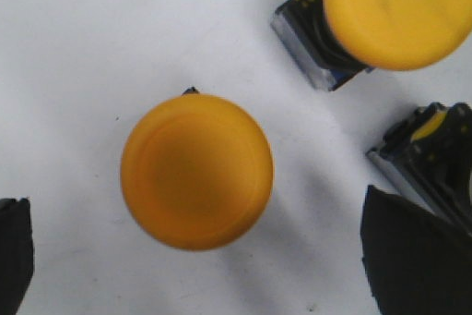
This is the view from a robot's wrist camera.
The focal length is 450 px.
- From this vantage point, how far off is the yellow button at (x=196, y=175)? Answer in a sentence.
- Seen from the camera, the yellow button at (x=196, y=175) lies at a depth of 109 mm.
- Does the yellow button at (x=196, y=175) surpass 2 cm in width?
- yes
